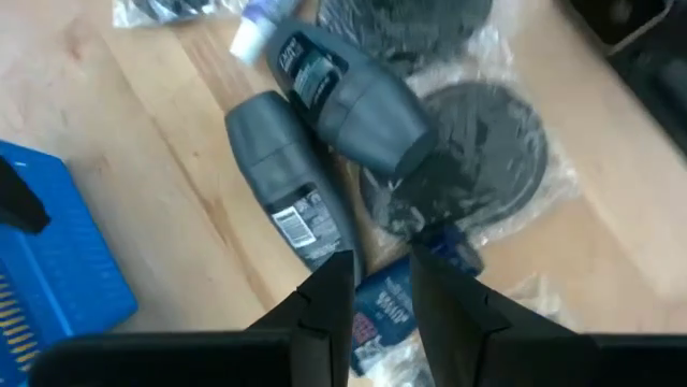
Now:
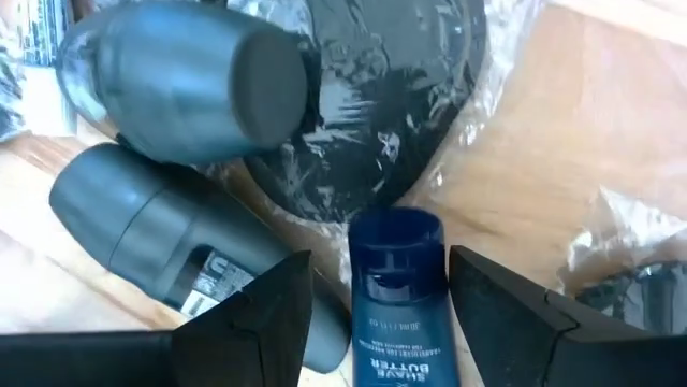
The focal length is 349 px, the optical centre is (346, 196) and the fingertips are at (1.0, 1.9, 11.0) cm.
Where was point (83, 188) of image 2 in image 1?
[255, 117]
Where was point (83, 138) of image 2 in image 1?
[250, 71]
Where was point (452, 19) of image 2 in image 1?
[523, 174]
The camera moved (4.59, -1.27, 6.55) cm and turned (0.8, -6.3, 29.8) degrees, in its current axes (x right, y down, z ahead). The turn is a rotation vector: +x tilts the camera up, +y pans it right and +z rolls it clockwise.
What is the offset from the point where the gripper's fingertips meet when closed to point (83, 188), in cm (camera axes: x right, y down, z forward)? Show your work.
Match in image 1: (255, 117)
Lens distortion: small
Corrected for the turn = (255, 117) rotated by (-0.8, 6.3, -29.8) degrees = (269, 168)
Disparity in x = 269 − 83 = 186 px
Pixels from centre = 269 − 346 = -77 px
Depth = (focal length × move right − pixels from centre × move ahead) ÷ disparity = (349 × 4.59 − (-77) × 6.55) ÷ 186 = (1601.91 − (-504.35)) ÷ 186 = 2106.26 ÷ 186 = 11.3 cm
Right of the camera ≈ -8.7 cm
Down from the camera ≈ -0.3 cm
Offset = (right, down, depth) − fingertips = (-8.7, -0.3, 11.3) − (1.0, 1.9, 11.0) = (-9.7, -2.2, 0.3) cm
Between the fingers? no
